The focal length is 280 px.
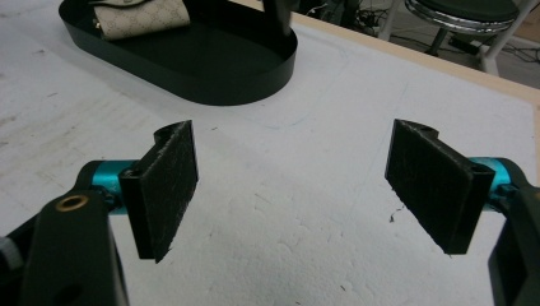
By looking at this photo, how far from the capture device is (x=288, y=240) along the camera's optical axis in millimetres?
182

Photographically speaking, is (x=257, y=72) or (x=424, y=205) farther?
(x=257, y=72)

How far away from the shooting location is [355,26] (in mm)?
1785

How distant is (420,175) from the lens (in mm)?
93

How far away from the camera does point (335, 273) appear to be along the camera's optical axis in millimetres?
169

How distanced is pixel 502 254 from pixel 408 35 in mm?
2046

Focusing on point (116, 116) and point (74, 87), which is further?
point (74, 87)

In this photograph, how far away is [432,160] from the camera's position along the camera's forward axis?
0.09m

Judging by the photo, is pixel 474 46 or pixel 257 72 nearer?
pixel 257 72

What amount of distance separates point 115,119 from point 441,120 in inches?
12.12

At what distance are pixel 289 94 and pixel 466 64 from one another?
1.78 meters

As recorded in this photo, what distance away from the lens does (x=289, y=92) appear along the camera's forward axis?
285mm

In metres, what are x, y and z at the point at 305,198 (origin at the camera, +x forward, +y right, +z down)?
(0.203, 0.026, 0.033)

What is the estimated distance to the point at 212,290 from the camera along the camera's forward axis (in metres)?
0.16

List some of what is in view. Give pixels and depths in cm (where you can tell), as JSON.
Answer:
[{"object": "black oval tray", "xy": [242, 77]}, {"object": "beige patterned key pouch", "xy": [142, 18], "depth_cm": 32.6}]

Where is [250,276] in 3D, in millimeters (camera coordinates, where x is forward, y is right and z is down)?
(166, -12, 74)

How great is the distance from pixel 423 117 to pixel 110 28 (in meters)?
0.35

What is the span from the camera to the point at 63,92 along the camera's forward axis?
0.27m
